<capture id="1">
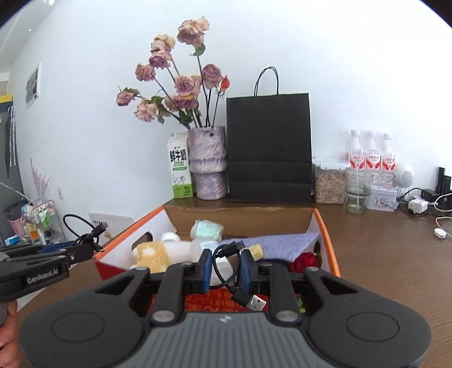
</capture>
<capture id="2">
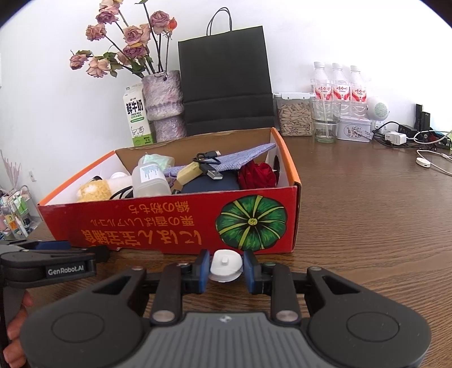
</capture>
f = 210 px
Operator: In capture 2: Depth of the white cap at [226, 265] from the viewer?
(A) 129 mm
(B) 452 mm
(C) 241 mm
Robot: A
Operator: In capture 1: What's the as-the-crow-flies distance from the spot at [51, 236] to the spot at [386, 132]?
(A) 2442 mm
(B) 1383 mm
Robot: A
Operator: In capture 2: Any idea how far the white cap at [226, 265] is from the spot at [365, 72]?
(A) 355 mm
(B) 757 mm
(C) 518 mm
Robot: B
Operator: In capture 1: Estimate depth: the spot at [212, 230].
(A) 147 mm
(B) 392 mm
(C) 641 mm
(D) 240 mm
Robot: B
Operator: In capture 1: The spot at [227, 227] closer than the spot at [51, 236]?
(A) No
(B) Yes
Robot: B
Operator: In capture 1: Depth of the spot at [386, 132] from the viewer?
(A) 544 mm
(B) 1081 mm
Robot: A
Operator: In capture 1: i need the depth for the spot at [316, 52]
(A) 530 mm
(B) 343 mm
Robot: A
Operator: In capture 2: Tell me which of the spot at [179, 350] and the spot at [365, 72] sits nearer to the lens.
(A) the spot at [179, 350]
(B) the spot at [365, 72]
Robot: A
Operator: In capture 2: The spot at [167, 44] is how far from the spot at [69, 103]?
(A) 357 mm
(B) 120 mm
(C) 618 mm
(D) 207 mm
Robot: C
